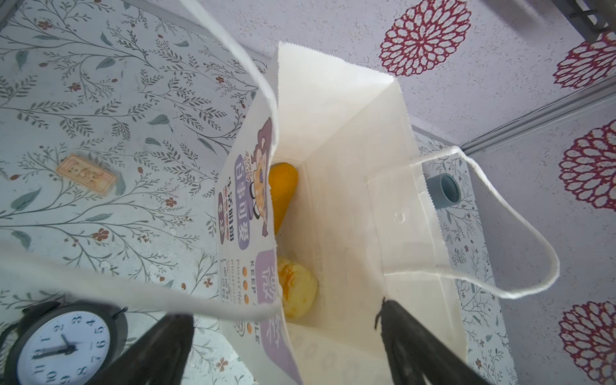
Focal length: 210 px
What's the grasp width for the small tan card seen at column 87, row 175 (centimeters)? Use a full sentence. Answer: The small tan card seen at column 87, row 175 measures 3.0 centimeters across.
Guess how far the pale yellow bun seen at column 297, row 289 is from the lens. (Unit: centimeters) Use a full sentence. Answer: The distance from the camera to the pale yellow bun seen at column 297, row 289 is 25.2 centimeters.
Tell me how far into the scene the small tan card seen at column 87, row 175 sits, measured from the camera. (Unit: centimeters) Use a full sentence. Answer: Looking through the camera, the small tan card seen at column 87, row 175 is about 28.8 centimeters away.
